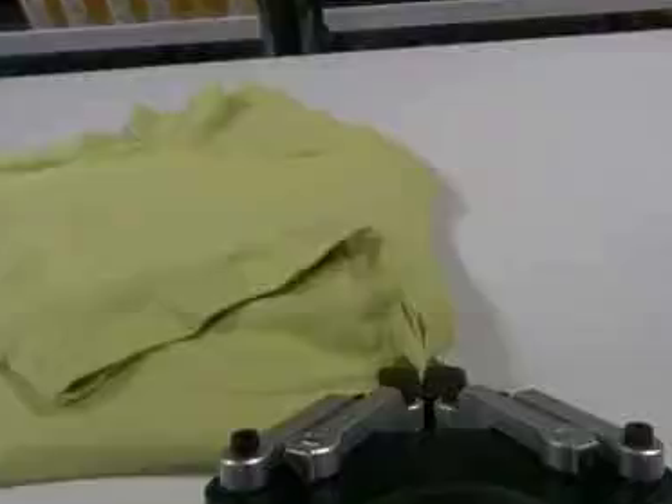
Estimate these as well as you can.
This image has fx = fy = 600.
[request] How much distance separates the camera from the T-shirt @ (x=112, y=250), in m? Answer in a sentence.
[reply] The camera sees the T-shirt @ (x=112, y=250) at a depth of 0.342 m.
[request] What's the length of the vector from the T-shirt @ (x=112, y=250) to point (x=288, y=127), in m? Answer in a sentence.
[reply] The Euclidean distance from the T-shirt @ (x=112, y=250) to point (x=288, y=127) measures 0.165 m.
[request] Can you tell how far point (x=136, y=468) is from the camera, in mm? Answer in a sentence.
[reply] In camera coordinates, point (x=136, y=468) has a depth of 223 mm.
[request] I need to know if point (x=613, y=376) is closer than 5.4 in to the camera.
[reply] nope
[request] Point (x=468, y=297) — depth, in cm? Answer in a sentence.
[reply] The distance between the lens and point (x=468, y=297) is 27.8 cm.
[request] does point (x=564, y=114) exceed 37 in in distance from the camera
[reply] nope
